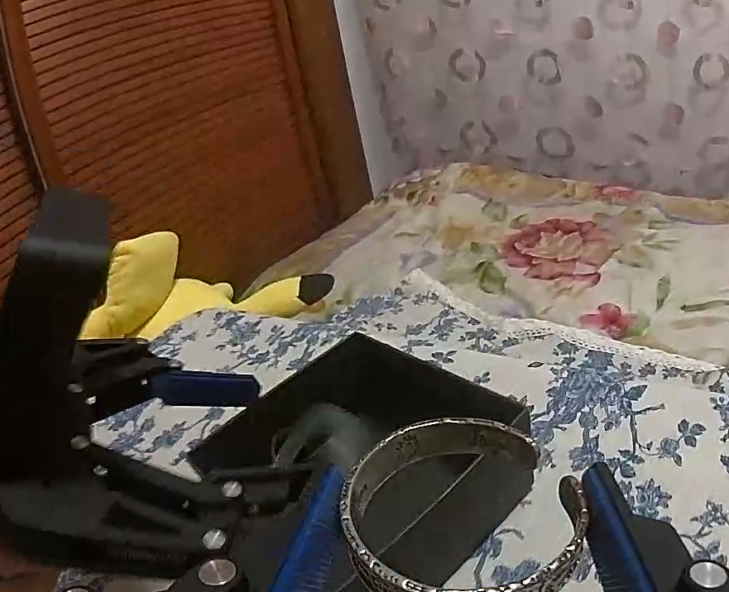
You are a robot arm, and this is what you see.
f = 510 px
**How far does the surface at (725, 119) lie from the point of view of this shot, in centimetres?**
145.1

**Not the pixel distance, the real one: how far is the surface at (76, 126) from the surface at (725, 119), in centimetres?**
197.1

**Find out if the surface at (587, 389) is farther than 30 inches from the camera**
No

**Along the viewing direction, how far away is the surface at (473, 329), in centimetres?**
74.9

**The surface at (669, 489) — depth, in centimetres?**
21.3

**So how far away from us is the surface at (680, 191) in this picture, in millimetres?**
1695

